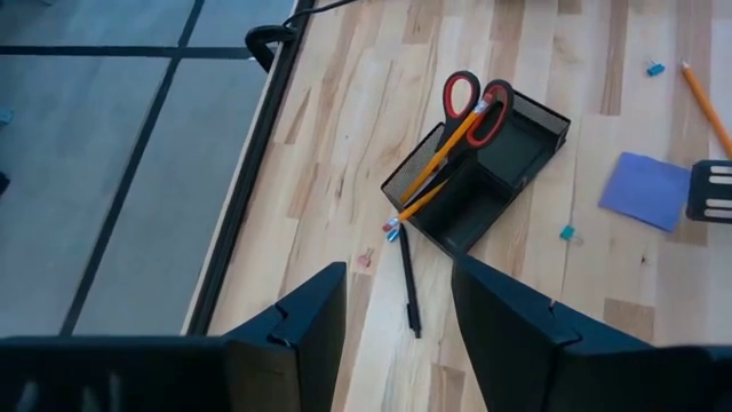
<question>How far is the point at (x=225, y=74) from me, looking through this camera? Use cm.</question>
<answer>186.8 centimetres</answer>
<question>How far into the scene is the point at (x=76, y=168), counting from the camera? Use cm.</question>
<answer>197.3 centimetres</answer>
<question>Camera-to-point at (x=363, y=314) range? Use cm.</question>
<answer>47.4 centimetres</answer>
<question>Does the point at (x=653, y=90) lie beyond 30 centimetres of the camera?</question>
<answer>Yes</answer>
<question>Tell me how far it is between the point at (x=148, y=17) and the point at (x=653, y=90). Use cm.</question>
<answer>261.0 centimetres</answer>
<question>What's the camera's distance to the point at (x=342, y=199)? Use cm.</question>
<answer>53.1 centimetres</answer>
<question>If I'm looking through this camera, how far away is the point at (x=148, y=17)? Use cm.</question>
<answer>219.1 centimetres</answer>
